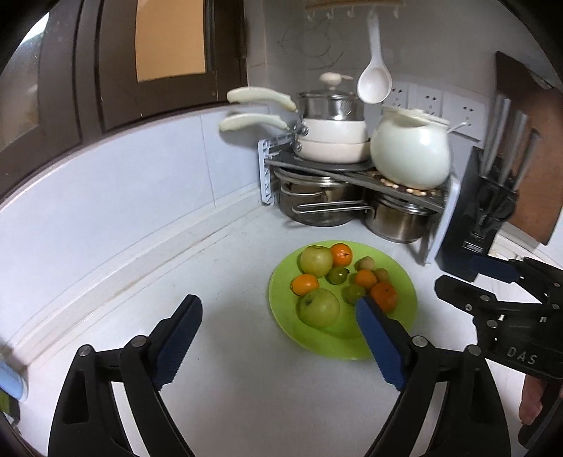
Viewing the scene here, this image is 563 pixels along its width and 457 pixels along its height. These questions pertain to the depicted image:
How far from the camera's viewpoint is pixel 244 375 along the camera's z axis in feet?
0.71

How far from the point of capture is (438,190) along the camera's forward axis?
1.023ft

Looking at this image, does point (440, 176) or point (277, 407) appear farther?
point (440, 176)

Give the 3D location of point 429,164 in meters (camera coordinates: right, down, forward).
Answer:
(0.231, -0.114, 0.260)

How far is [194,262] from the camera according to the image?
38.6 centimetres

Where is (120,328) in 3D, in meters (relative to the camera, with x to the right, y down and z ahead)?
(-0.253, 0.144, 0.255)

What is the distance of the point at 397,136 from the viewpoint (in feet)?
0.89

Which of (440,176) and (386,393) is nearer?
(386,393)

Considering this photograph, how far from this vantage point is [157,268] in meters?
0.37

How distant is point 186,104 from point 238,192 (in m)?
0.24

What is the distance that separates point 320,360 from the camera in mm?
230

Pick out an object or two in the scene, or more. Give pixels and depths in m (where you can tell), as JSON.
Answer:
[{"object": "round lime-green plastic plate", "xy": [404, 281], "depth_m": 0.300}, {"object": "white countertop", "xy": [229, 386], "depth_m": 0.204}, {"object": "black knife block", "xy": [474, 225]}, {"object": "small orange mandarin", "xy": [305, 284], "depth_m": 0.293}]

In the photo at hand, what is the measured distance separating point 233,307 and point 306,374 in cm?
14.3

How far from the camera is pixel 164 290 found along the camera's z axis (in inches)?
12.81

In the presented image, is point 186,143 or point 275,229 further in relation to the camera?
point 275,229

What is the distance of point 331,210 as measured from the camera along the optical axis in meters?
0.38

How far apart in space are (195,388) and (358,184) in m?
0.39

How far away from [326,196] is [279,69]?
33.4cm
